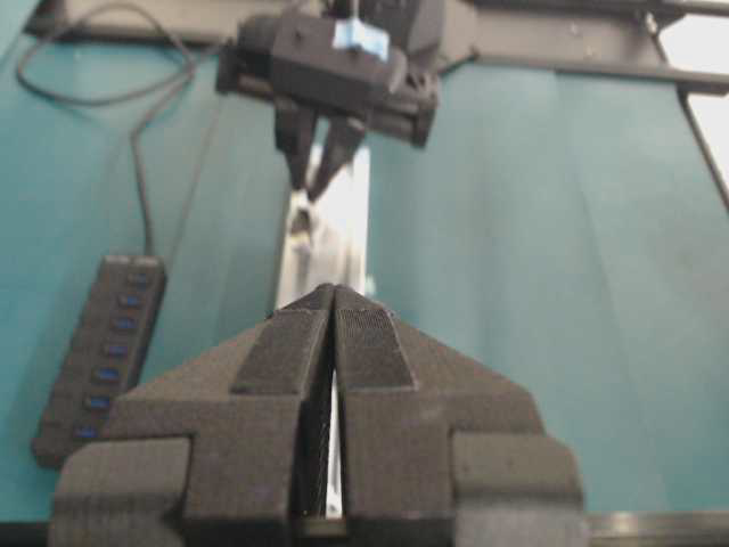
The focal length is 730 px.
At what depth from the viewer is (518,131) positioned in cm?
68.8

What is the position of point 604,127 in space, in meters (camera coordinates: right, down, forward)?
(0.246, -0.138, 0.703)

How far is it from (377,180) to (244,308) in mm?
179

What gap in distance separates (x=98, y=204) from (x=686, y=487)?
477 mm

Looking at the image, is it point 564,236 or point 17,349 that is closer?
point 17,349

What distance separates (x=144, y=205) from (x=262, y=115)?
159 millimetres

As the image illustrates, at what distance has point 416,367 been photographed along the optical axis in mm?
101

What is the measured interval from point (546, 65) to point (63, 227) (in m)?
0.501

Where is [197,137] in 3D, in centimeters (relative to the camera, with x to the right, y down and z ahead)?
(-13.9, -12.0, 65.8)

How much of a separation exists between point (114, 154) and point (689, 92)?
1.896 ft

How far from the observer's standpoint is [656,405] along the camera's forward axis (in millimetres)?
487

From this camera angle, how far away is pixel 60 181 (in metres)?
0.609

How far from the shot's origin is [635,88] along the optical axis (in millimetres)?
754

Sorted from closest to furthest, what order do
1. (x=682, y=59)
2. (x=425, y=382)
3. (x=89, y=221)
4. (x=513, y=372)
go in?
(x=425, y=382)
(x=513, y=372)
(x=89, y=221)
(x=682, y=59)

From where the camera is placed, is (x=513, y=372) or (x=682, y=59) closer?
(x=513, y=372)

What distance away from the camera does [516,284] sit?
0.557m

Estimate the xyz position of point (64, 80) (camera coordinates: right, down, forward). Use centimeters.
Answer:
(-28.1, -18.6, 71.0)

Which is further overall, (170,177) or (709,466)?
(170,177)

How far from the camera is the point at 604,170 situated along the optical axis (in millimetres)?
658

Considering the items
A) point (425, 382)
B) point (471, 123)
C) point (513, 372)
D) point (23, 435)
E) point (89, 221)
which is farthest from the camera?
point (471, 123)

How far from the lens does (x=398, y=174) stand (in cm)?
63.6

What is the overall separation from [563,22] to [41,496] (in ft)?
2.318

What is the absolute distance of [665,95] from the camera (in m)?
0.749
